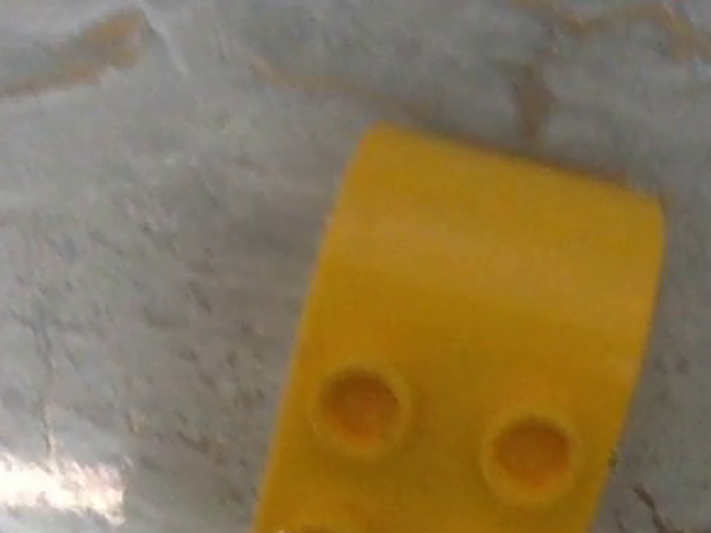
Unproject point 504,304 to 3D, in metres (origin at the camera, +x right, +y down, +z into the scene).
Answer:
(0.013, 0.003, 0.086)

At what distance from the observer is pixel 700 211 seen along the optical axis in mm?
101

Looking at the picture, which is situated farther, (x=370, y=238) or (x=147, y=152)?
(x=147, y=152)

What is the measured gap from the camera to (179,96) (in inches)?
4.24

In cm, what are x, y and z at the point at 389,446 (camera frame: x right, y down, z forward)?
(0.3, 1.6, 8.7)

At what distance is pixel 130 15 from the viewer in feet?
0.350

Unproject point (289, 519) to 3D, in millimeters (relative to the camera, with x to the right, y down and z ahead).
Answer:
(-6, 24, 91)

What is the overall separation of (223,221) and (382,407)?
0.033 m

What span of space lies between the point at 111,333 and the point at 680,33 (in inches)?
2.84

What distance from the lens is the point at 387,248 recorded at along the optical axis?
87 millimetres

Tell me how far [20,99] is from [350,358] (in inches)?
2.04

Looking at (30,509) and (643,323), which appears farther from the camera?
(30,509)

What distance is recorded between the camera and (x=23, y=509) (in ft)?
0.394

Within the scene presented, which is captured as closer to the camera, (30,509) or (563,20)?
(563,20)

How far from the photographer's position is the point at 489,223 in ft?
0.285

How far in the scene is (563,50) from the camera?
0.100 meters

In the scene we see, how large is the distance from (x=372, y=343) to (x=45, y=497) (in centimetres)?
5.6

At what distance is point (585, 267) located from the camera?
86 millimetres

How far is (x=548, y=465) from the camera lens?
87 mm
